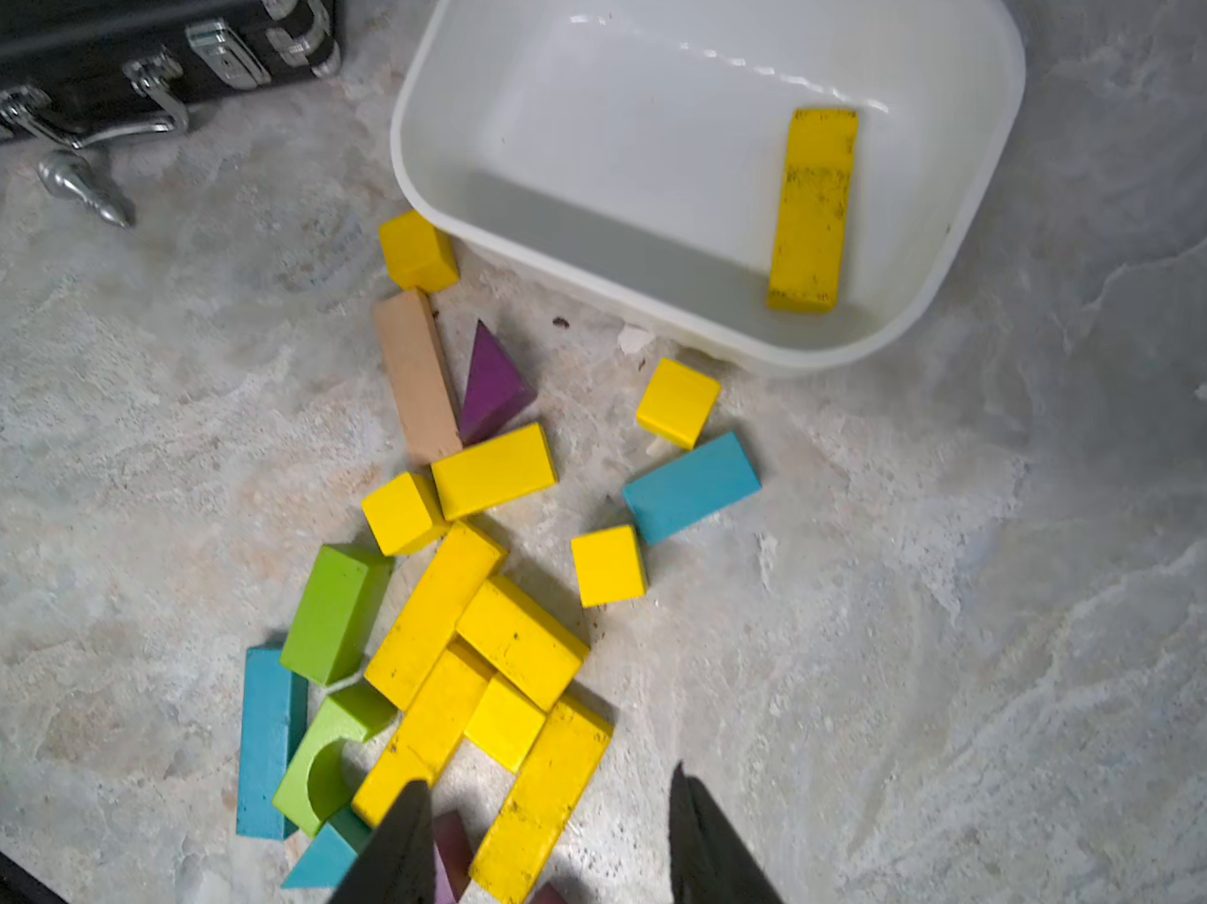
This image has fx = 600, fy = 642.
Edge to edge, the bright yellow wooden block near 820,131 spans 31 mm.
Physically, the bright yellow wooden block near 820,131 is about 93 mm in length.
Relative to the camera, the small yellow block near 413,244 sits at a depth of 311 mm.
